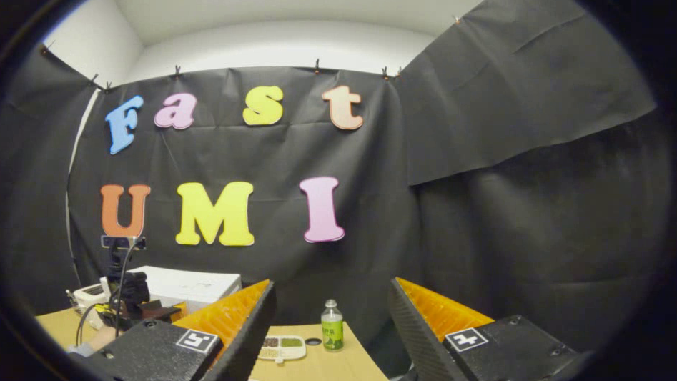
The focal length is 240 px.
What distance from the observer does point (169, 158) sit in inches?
33.39

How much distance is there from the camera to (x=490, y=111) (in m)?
0.602

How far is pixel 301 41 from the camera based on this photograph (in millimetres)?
1409

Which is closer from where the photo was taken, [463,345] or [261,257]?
[463,345]

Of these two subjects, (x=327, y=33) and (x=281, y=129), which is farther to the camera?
(x=327, y=33)

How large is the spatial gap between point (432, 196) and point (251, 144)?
0.833 metres

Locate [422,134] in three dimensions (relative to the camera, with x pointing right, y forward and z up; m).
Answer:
(0.387, 0.977, 0.293)

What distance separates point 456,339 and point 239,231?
0.929 meters

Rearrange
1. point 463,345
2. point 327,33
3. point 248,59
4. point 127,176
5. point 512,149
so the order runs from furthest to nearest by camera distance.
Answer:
point 327,33, point 248,59, point 127,176, point 512,149, point 463,345

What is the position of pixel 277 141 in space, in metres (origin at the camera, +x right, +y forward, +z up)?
(-0.273, 0.991, 0.255)

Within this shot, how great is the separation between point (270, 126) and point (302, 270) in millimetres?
739

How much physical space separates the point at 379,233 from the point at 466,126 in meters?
0.614

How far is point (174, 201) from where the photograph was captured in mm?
831

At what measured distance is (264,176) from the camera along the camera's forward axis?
0.944 metres

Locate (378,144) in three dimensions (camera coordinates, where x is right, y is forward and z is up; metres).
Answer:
(0.194, 1.072, 0.249)

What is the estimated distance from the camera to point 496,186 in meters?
0.600

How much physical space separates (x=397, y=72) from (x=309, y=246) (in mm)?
1239

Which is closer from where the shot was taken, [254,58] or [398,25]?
[254,58]

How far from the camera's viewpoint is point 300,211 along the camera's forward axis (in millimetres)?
927

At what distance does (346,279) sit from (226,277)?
0.488m

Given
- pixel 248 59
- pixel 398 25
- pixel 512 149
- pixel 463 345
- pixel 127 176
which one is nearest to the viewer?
pixel 463 345

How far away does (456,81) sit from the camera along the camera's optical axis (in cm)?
74.1

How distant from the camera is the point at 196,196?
85.7 cm
